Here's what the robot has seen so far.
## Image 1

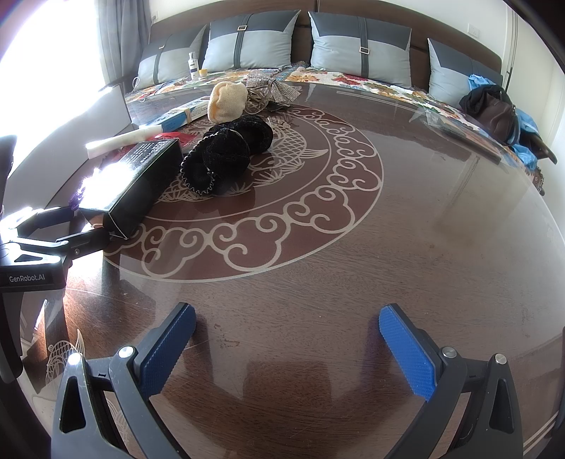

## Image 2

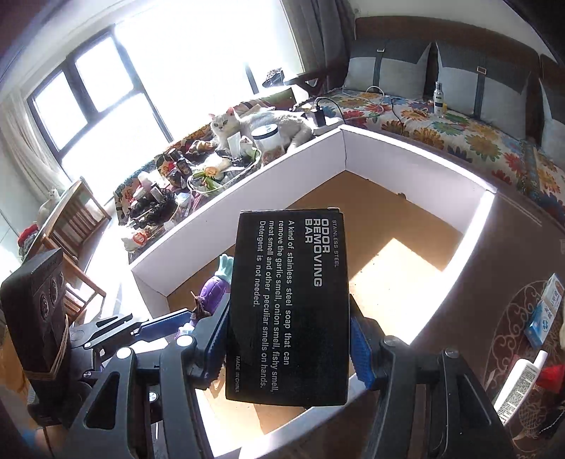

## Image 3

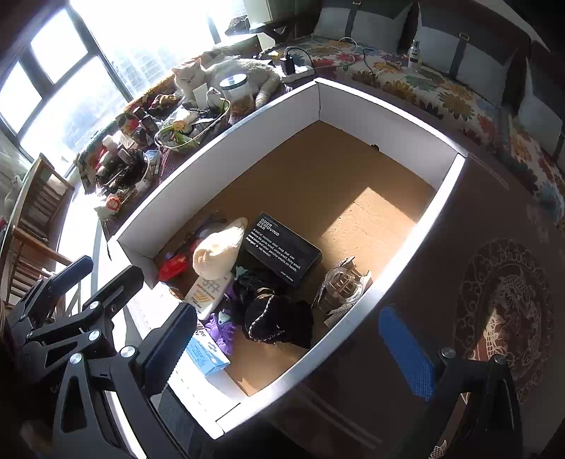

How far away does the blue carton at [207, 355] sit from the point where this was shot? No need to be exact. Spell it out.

twenty-one centimetres

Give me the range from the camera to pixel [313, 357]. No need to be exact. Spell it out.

seventeen centimetres

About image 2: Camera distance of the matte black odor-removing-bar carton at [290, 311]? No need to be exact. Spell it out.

ten centimetres

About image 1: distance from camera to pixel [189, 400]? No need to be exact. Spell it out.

eight centimetres

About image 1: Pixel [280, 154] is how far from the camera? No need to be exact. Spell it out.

twenty-one centimetres

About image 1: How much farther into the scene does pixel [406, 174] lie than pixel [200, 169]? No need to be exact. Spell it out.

four centimetres

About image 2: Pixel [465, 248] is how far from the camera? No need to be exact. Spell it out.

sixteen centimetres

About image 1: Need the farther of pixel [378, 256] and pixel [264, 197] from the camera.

pixel [264, 197]

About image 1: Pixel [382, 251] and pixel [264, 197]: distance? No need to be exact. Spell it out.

ten centimetres

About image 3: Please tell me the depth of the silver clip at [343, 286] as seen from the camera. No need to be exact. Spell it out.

twenty-four centimetres

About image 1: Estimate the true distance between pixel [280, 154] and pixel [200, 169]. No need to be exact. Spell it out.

nine centimetres

